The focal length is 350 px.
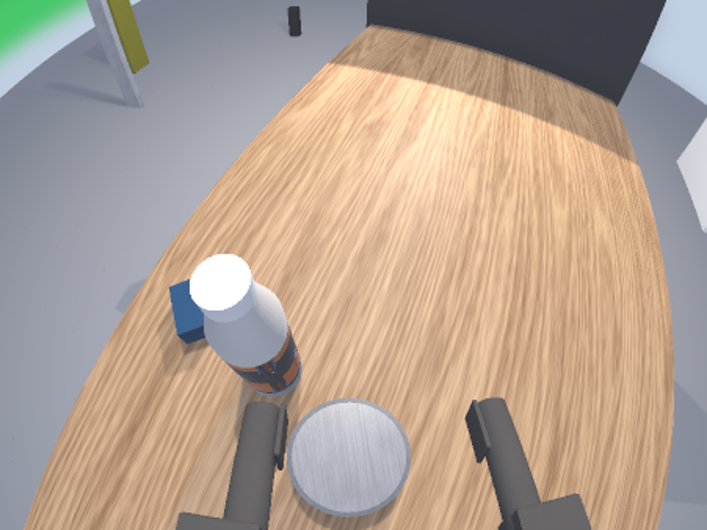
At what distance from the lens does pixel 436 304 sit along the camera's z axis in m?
0.312

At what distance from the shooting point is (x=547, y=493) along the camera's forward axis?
0.722ft

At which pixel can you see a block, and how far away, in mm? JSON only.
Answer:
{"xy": [187, 314], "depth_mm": 275}

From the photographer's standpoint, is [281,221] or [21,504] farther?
[21,504]

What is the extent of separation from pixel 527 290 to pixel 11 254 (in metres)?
1.867

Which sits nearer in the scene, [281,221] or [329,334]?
[329,334]

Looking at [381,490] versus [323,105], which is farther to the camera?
[323,105]

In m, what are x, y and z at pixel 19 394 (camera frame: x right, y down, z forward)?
(-1.141, 0.429, 0.764)

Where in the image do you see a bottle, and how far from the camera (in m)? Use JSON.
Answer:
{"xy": [246, 325], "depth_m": 0.166}

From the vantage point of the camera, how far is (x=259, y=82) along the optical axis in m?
1.681

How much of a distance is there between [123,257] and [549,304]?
49.60 inches

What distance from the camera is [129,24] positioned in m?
1.621

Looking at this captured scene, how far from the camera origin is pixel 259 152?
1.371 feet

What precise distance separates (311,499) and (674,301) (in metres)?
1.602

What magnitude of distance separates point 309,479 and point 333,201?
271 millimetres

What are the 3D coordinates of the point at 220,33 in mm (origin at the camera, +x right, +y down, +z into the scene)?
(-987, -1771, 2162)

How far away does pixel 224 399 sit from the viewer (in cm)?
26.0

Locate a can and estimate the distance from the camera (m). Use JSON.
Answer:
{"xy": [348, 457], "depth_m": 0.211}

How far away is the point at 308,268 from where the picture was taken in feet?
1.079

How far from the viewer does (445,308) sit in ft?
1.020
